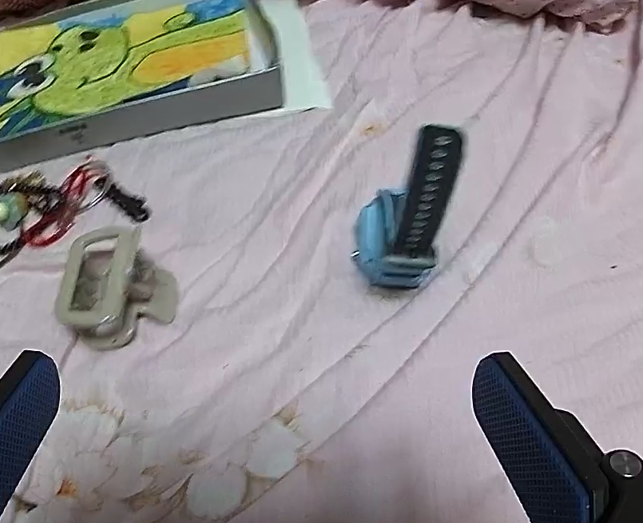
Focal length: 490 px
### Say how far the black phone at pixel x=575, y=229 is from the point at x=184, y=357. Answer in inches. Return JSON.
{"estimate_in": null}

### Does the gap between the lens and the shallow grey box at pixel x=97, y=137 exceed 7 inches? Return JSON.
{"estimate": true}

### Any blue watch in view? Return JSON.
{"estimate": true}

